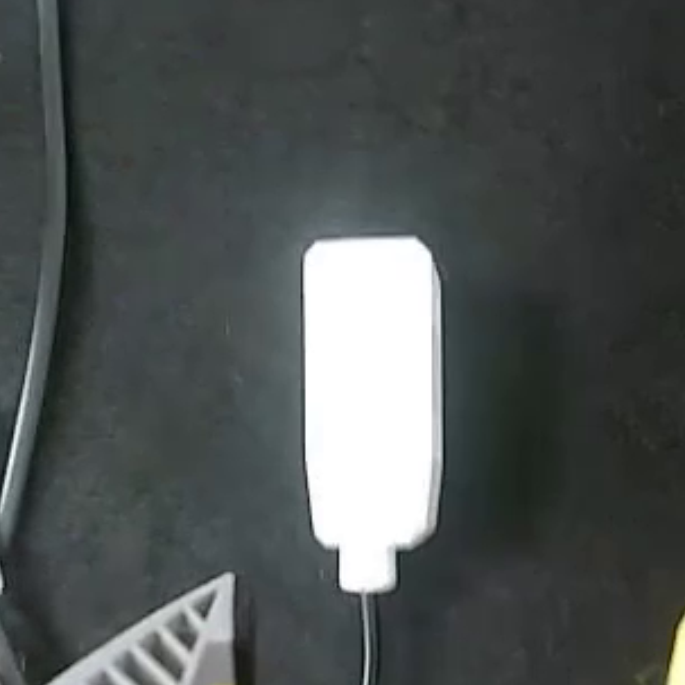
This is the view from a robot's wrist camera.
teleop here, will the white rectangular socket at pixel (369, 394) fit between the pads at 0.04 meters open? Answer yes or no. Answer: yes
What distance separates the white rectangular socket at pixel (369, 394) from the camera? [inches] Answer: Looks like 6.6 inches.
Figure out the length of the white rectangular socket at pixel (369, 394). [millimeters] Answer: It's about 58 millimeters long.
